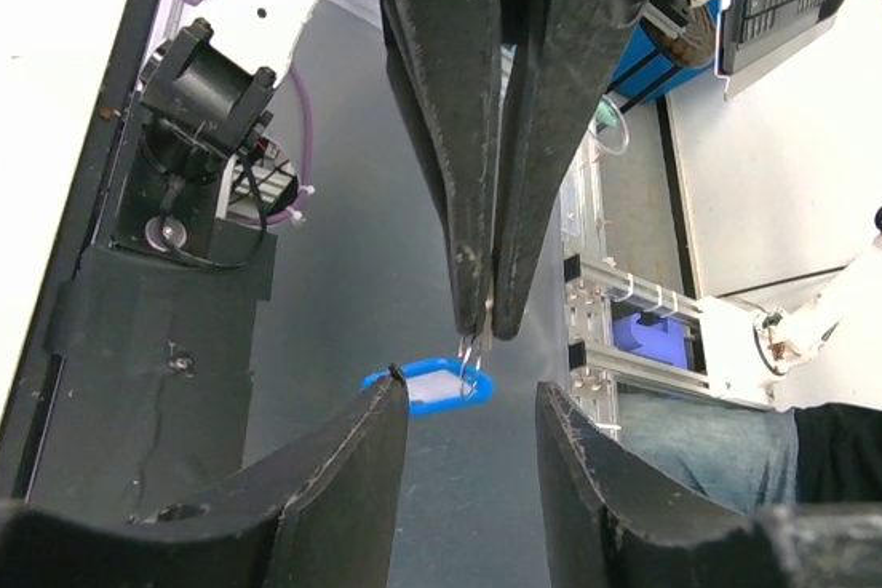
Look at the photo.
Input: How far away is the blue tag @ 444,384 from the hand's fingertips (centimeters)? Leave out the unit.
Output: 2.1
